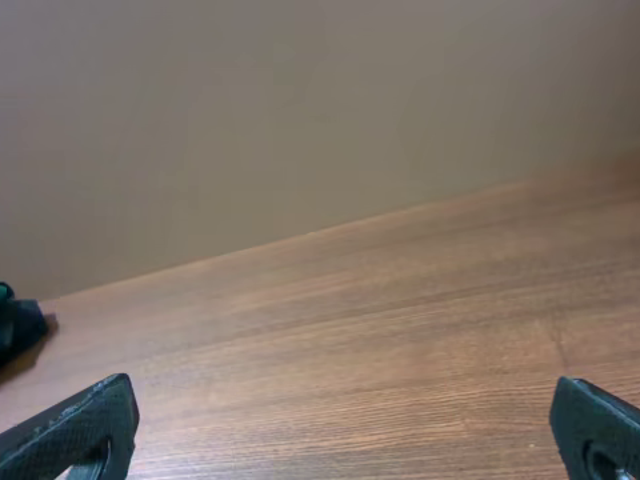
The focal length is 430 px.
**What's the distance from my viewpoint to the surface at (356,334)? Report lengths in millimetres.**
Somewhere near 410 millimetres.

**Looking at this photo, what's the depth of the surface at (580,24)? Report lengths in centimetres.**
Close to 46.0 centimetres.

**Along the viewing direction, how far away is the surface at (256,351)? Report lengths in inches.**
17.6 inches, roughly.

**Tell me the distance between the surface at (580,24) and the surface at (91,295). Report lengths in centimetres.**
About 80.7 centimetres, straight-line.

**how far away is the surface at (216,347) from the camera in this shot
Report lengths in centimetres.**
47.8 centimetres, roughly.

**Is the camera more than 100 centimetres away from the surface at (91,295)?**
no

